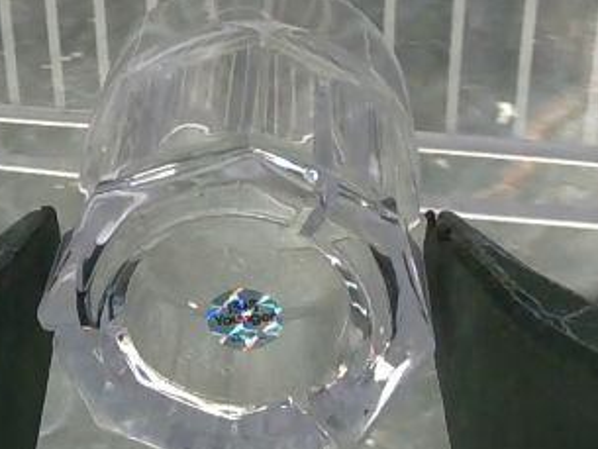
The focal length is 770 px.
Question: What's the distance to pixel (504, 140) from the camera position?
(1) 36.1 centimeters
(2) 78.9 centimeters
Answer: (1) 36.1 centimeters

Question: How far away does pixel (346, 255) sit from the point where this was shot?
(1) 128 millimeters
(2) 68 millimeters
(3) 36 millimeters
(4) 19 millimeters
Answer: (1) 128 millimeters

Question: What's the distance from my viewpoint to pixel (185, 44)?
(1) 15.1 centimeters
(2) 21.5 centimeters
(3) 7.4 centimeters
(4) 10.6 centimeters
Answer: (1) 15.1 centimeters

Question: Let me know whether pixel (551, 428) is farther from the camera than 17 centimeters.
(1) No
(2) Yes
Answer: (1) No

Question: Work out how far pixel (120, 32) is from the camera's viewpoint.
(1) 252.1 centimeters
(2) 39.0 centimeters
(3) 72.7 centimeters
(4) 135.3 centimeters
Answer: (2) 39.0 centimeters

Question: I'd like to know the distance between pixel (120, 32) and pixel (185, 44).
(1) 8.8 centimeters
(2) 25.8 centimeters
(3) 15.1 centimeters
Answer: (2) 25.8 centimeters

